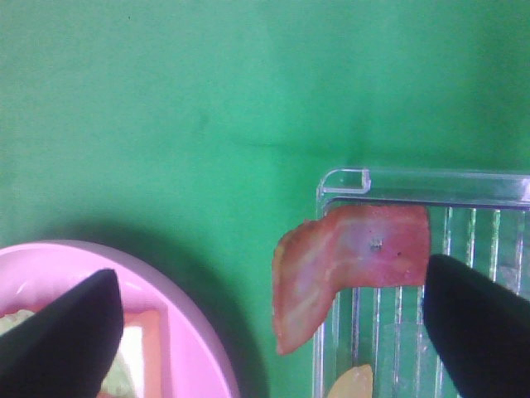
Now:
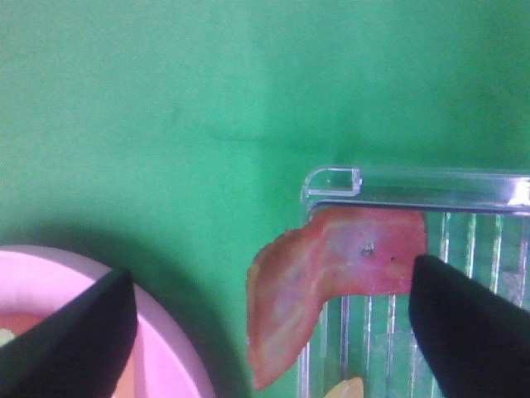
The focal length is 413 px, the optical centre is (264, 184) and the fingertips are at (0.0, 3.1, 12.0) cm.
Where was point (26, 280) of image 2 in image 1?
[63, 272]
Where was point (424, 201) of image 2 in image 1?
[428, 198]
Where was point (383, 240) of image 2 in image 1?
[391, 236]
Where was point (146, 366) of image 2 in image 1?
[171, 352]
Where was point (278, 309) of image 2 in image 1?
[299, 288]
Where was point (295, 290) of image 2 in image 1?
[312, 274]
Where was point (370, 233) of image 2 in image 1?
[378, 230]
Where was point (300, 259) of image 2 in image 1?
[317, 247]
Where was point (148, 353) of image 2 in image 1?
[174, 341]
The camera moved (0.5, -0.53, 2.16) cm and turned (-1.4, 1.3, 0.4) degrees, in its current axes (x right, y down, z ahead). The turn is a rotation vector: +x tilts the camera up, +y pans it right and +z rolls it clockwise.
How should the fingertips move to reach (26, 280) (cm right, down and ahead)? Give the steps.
Same point in image 1: (63, 272)
Lens distortion: small
With the camera's turn undone = (63, 272) rotated by (1.4, -1.3, -0.4) degrees = (53, 264)
Disparity in x = 53 - 26 = 27 px
Pixels from centre = 53 - 264 = -211 px
Depth = (focal length * move right - pixels from centre * move ahead) / disparity = (413 * 0.5 - (-211) * 2.16) / 27 = (206.5 - (-455.76)) / 27 = 662.26 / 27 = 24.5 cm
Right of the camera = (x - centre x) * depth / focal length = (26 - 264) * 24.5 / 413 = -14.1 cm
Down from the camera = (y - centre y) * depth / focal length = (280 - 184) * 24.5 / 413 = 5.7 cm
From the fingertips = (right, down, depth) - fingertips = (-14.1, 5.7, 24.5) - (0.0, 3.1, 12.0) = (-14.1, 2.6, 12.5) cm
Between the fingers? no
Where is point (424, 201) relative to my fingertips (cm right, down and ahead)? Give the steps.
Same point in image 1: (428, 198)
Lens distortion: small, but the shift is too small to rely on once the turn is undone
Depth: about 15.8 cm
Right of the camera = (x - centre x) * depth / focal length = (424 - 264) * 15.8 / 413 = 6.1 cm
Down from the camera = (y - centre y) * depth / focal length = (201 - 184) * 15.8 / 413 = 0.7 cm
From the fingertips = (right, down, depth) - fingertips = (6.1, 0.7, 15.8) - (0.0, 3.1, 12.0) = (6.1, -2.4, 3.8) cm
Between the fingers? no
